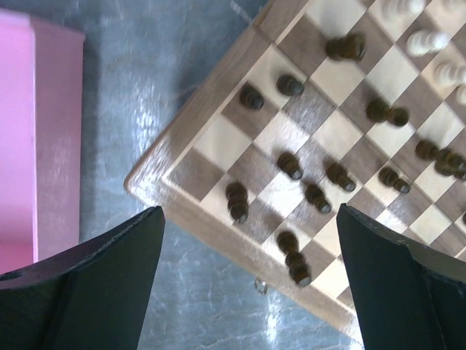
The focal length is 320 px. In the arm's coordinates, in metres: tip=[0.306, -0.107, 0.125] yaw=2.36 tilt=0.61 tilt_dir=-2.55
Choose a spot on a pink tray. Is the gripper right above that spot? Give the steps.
Pink tray: pixel (7, 56)
Spot straight below the gripper: (234, 164)
Offset right in the picture ≈ -0.148 m
Offset up in the picture ≈ 0.073 m
Picture right, in the arm's axes = (cos(yaw), sin(yaw)) = (cos(2.36), sin(2.36)) = (-0.710, 0.704)
Picture up, in the arm's axes = (-sin(yaw), cos(yaw)) = (-0.704, -0.710)
Move = offset right × picture right + offset up × picture up = -0.148 × (-0.710, 0.704) + 0.073 × (-0.704, -0.710) = (0.054, -0.156) m
New position = tip + move = (0.306, -0.107) + (0.054, -0.156) = (0.360, -0.263) m
Length of the move = √(0.054² + (-0.156)²) = 0.165 m
Lined up (within 0.02 m)? 0.165 ≥ 0.02, so no
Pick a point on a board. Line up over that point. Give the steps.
Board: pixel (224, 141)
Spot straight below the gripper: (234, 164)
Offset right in the picture ≈ -0.007 m
Offset up in the picture ≈ 0.017 m
Picture right, in the arm's axes = (cos(yaw), sin(yaw)) = (cos(2.36), sin(2.36)) = (-0.710, 0.704)
Picture up, in the arm's axes = (-sin(yaw), cos(yaw)) = (-0.704, -0.710)
Move = offset right × picture right + offset up × picture up = -0.007 × (-0.710, 0.704) + 0.017 × (-0.704, -0.710) = (-0.007, -0.017) m
New position = tip + move = (0.306, -0.107) + (-0.007, -0.017) = (0.299, -0.124) m
Length of the move = √((-0.007)² + (-0.017)²) = 0.018 m
Lined up before moving (within 0.02 m)? 0.018 < 0.02, so yes
